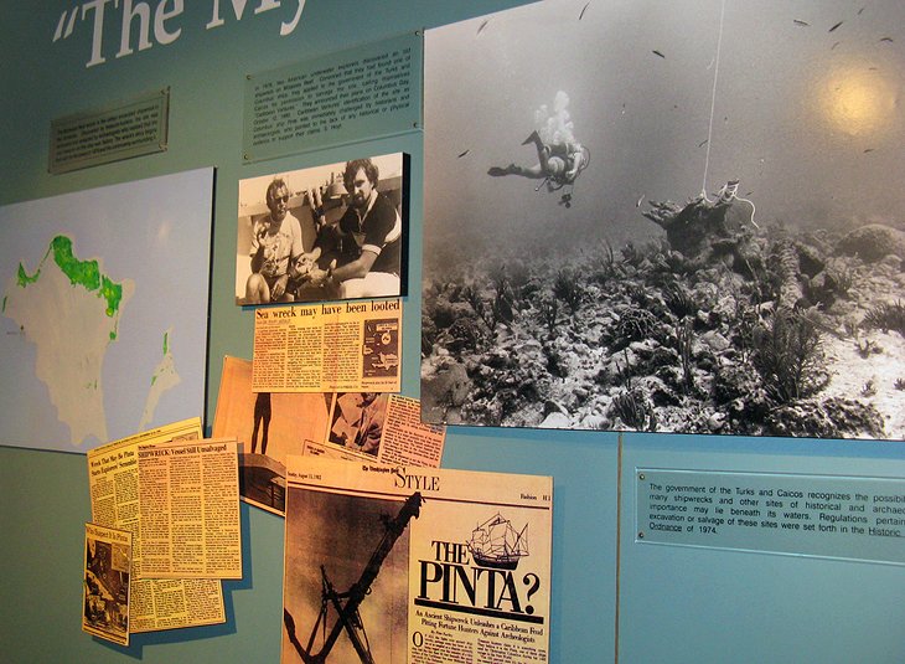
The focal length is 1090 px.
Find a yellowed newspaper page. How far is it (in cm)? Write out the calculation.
Position in the image: (124, 516)
Opposite edges: (119, 442), (179, 626)
Span in pixels = √((179 - 119)² + (626 - 442)²) = 194 px
Actual span ≈ 29.6 cm
Distance = focal length × actual span / span in pixels = 1090 × 29.6 / 194 = 166.3 cm
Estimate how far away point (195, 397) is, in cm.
163.6
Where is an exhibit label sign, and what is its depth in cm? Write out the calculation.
Position in the image: (334, 99)
Opposite edges: (244, 127), (420, 72)
Span in pixels = √((420 - 244)² + (127 - 72)²) = 184 px
Actual span ≈ 26.5 cm
Distance = focal length × actual span / span in pixels = 1090 × 26.5 / 184 = 157.0 cm
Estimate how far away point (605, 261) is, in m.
1.34
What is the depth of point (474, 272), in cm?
141.7
